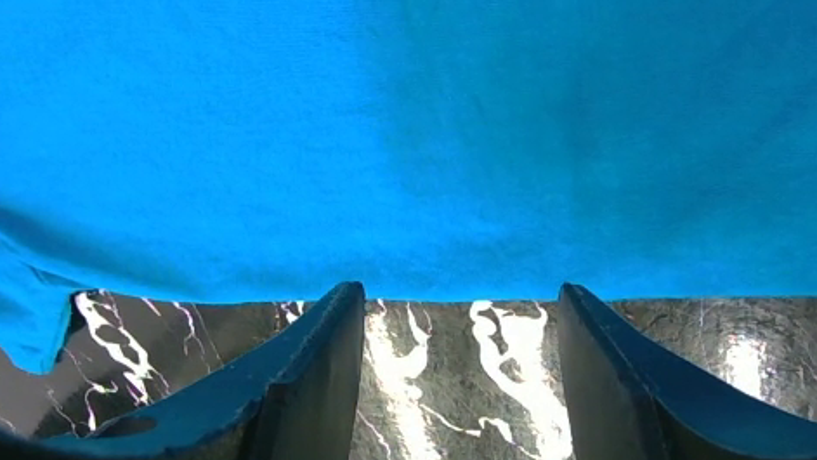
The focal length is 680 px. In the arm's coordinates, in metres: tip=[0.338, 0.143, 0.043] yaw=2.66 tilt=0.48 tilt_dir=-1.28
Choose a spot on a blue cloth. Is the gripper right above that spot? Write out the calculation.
Blue cloth: pixel (248, 44)
Spot straight below the gripper: (502, 227)
Gap right in the image ≈ -0.067 m
Gap up in the image ≈ 0.043 m
Image right, in the arm's axes = (cos(yaw), sin(yaw)) = (cos(2.66), sin(2.66)) = (-0.886, 0.463)
Image up, in the arm's axes = (-sin(yaw), cos(yaw)) = (-0.463, -0.886)
Move = gap right × image right + gap up × image up = -0.067 × (-0.886, 0.463) + 0.043 × (-0.463, -0.886) = (0.039, -0.069) m
Goal = tip + move = (0.338, 0.143) + (0.039, -0.069) = (0.377, 0.074) m
Length of the move = √(0.039² + (-0.069)²) = 0.079 m
Lined up (within 0.02 m)? 0.079 ≥ 0.02, so no
